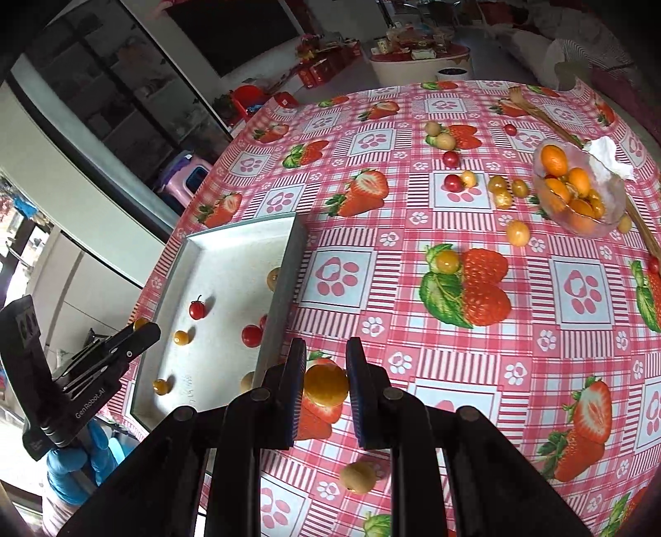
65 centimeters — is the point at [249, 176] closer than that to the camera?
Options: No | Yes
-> Yes
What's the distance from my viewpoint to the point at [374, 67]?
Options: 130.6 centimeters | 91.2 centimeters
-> 130.6 centimeters
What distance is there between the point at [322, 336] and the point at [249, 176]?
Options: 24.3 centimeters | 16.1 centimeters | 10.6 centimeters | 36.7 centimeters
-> 36.7 centimeters
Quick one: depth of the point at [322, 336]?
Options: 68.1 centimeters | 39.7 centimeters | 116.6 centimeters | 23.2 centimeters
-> 23.2 centimeters
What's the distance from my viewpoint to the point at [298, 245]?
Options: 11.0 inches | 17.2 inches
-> 11.0 inches
